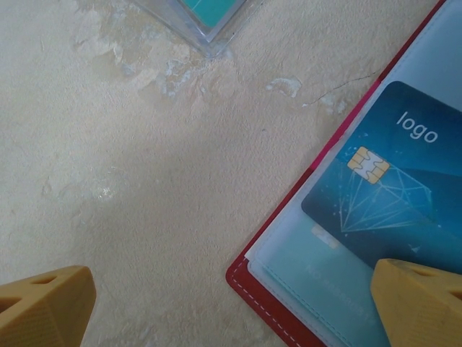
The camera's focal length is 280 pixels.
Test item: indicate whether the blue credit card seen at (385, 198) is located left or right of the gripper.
Right.
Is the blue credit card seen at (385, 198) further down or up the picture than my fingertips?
Up.
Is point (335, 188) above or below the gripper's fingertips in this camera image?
Above.
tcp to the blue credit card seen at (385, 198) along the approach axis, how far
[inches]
Approximately 0.4 inches.
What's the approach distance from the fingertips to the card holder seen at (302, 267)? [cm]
Approximately 1.0 centimetres.
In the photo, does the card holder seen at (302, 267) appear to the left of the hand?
No.
